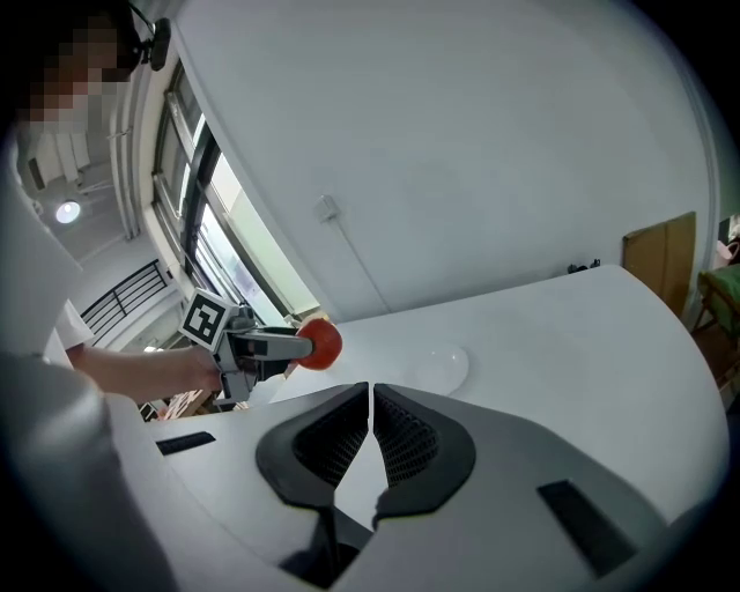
Point (288, 229) is how far from the camera?
A. 74.3 cm B. 144.6 cm
A
Point (471, 199) is how far from the camera?
A. 78.4 cm B. 45.0 cm
B
Point (452, 283) is how far from the camera?
A. 102.5 cm B. 36.9 cm C. 61.5 cm
C
Point (224, 219) is how far from the camera?
A. 200.6 cm B. 123.1 cm
B
Point (243, 298) is how far from the camera?
A. 179.0 cm B. 295.2 cm
A
Point (396, 172) is how far from the camera?
A. 102.5 cm B. 22.9 cm C. 48.5 cm D. 216.6 cm
C
Depth reading at point (449, 267)?
A. 58.9 cm B. 30.6 cm
A
